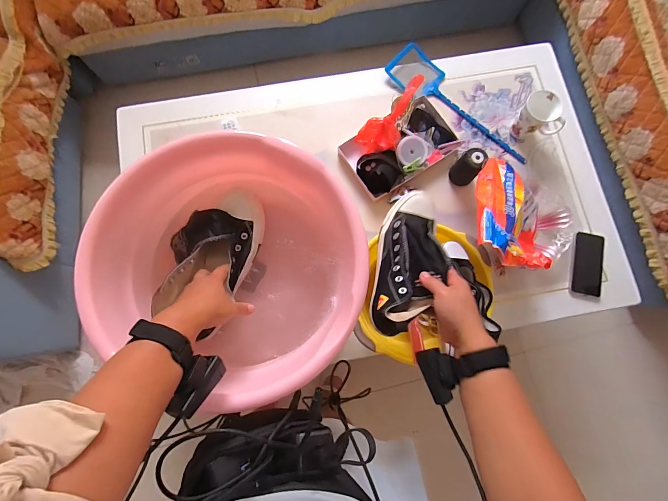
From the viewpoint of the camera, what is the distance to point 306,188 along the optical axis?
50.6 centimetres

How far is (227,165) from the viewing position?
20.32 inches

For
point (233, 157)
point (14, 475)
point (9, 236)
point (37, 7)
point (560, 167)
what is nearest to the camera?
point (14, 475)

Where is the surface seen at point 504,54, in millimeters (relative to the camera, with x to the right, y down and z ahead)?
(506, -582, 968)

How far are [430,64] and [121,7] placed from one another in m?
1.04

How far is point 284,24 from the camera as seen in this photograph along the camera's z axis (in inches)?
48.32

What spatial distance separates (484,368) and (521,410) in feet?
0.19

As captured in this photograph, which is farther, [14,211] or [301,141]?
[14,211]

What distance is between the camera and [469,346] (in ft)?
1.37

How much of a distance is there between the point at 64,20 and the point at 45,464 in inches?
57.47

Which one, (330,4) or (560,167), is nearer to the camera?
(560,167)

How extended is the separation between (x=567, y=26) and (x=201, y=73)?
1507mm

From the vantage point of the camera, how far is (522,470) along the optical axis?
34.5 centimetres

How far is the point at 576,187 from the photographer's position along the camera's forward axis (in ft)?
3.00

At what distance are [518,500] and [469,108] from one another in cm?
91.3

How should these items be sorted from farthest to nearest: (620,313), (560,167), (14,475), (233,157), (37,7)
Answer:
(620,313) > (37,7) > (560,167) > (233,157) > (14,475)

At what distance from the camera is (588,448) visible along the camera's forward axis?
1.59 m

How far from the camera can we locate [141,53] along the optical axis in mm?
1293

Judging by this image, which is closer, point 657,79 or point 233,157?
point 233,157

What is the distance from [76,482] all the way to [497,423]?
1.309 ft

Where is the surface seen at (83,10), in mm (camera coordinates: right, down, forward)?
(-830, -794, 1079)

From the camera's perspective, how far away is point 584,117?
1223 millimetres

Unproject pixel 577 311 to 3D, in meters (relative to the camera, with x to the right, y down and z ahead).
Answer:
(0.632, 0.159, 0.845)
